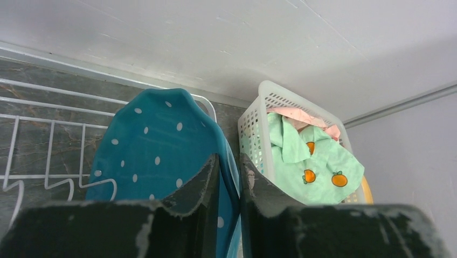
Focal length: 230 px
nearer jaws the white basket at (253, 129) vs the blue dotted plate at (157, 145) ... the blue dotted plate
